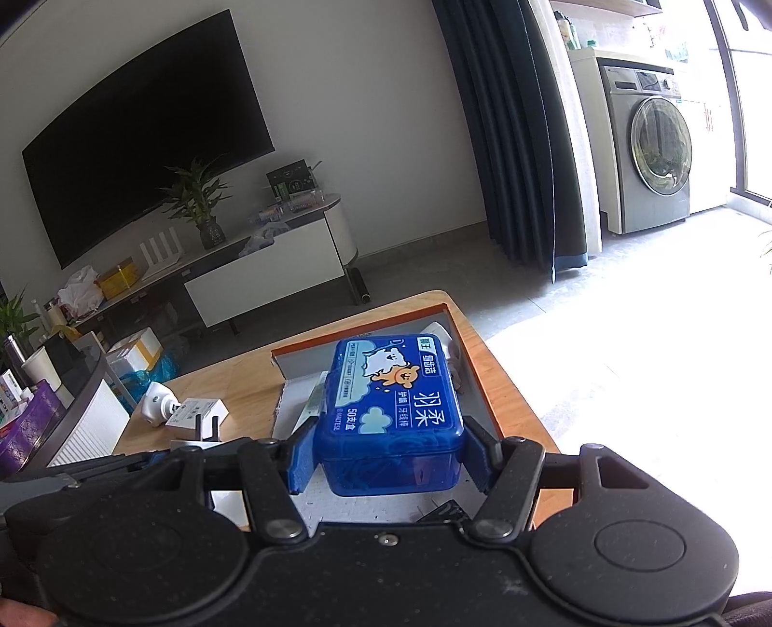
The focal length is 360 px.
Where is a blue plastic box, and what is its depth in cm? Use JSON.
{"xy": [390, 432], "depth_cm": 11.5}
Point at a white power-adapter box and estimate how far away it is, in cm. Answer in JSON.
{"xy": [181, 423], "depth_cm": 40.3}
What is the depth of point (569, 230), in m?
1.132
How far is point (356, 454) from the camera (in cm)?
11.4
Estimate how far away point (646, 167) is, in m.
1.173
